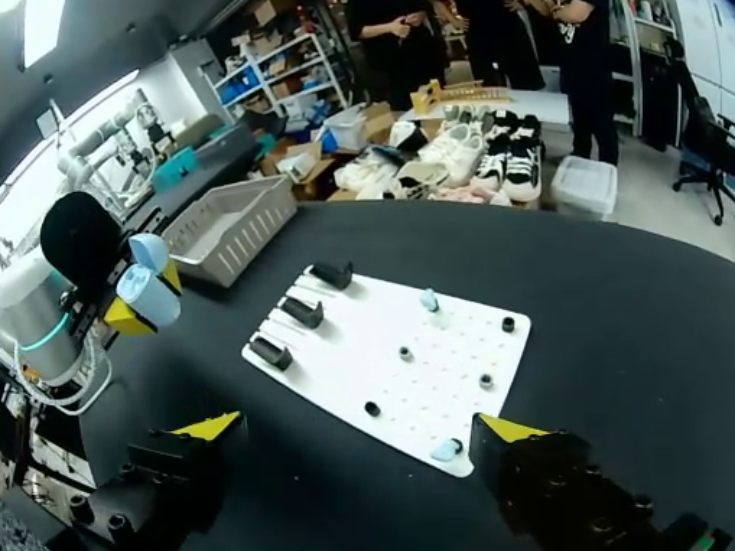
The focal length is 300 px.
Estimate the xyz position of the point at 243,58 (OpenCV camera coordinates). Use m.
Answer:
(-1.689, -3.122, 3.230)

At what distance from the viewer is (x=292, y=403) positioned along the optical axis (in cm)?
29.0

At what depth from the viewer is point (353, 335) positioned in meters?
0.318

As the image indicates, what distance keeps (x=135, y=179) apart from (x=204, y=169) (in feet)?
9.207

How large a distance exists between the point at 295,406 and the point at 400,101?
6.470ft

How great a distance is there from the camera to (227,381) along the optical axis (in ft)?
1.119

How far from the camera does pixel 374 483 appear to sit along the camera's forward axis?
0.682 feet

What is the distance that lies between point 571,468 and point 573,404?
198mm

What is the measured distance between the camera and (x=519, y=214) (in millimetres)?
377

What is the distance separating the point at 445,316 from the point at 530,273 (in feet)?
0.370

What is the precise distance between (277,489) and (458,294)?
0.891 ft

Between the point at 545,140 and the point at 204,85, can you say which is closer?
the point at 545,140

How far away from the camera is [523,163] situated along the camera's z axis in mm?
759

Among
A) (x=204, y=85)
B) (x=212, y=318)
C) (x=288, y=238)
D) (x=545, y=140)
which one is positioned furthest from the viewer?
(x=204, y=85)

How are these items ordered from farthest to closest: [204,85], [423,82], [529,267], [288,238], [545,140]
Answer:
[204,85] → [545,140] → [423,82] → [288,238] → [529,267]

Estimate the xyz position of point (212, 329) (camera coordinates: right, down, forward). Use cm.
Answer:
(-24.1, 8.0, 42.6)

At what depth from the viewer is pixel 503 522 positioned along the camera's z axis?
152 millimetres

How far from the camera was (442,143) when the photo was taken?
92.9cm

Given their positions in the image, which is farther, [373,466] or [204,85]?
[204,85]

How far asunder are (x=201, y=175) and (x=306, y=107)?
7.819ft

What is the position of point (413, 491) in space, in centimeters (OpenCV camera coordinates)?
(3.8, 16.9, 19.4)

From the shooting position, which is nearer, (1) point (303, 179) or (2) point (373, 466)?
(2) point (373, 466)

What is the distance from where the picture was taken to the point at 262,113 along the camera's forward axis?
3.715 meters
